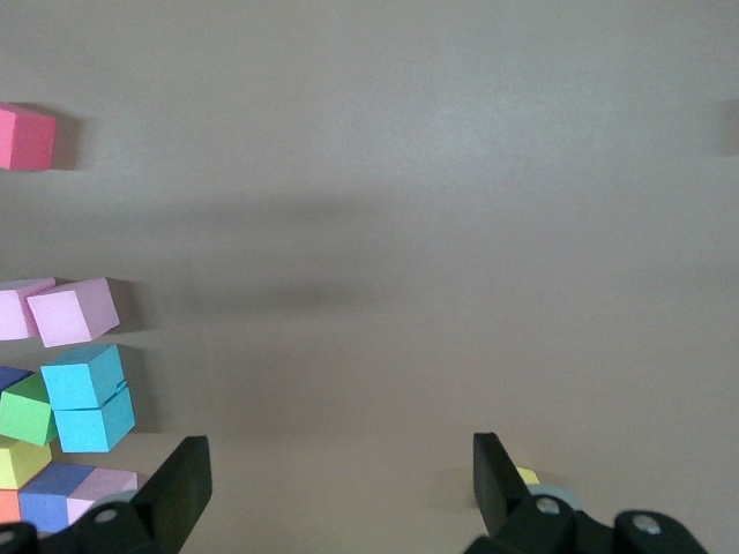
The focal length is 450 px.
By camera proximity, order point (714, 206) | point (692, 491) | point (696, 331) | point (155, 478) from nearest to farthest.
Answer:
point (155, 478) < point (714, 206) < point (696, 331) < point (692, 491)

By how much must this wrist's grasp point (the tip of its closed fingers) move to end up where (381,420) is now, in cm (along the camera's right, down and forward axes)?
(2.3, 13.0, 43.2)

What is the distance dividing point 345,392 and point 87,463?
0.389 meters

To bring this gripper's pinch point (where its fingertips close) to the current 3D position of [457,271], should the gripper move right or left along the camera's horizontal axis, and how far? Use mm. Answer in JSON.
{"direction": "right", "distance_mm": 114}

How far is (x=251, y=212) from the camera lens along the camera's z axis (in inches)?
21.01

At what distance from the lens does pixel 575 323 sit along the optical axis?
1.813 ft

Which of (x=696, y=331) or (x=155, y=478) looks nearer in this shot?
(x=155, y=478)

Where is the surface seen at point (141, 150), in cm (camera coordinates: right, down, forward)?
(-27.1, -15.1, 52.1)

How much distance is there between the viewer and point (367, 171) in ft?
1.697

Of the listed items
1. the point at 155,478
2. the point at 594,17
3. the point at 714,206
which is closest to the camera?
the point at 155,478

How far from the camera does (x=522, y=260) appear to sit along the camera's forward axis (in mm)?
536

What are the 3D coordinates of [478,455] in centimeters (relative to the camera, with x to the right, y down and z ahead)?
(3.4, 5.6, 14.1)

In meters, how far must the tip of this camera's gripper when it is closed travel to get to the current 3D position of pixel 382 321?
0.398

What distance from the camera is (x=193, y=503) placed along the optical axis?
0.136 m

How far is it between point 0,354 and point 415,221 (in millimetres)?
578

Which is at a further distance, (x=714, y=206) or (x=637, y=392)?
(x=637, y=392)

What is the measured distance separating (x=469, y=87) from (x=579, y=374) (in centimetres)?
37.8

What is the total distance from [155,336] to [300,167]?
29.1 cm

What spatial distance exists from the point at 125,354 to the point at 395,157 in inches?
17.05

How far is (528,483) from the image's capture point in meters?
0.588

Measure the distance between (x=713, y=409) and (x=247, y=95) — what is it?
698mm

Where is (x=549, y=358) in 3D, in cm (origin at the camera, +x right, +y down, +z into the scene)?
(22.4, 10.1, 56.5)

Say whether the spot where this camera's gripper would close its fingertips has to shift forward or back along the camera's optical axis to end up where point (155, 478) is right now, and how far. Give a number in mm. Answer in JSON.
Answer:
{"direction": "back", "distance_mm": 44}

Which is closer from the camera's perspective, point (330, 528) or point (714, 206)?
point (714, 206)

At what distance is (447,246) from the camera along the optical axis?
535 mm

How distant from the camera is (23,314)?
515mm

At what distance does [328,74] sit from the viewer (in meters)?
0.493
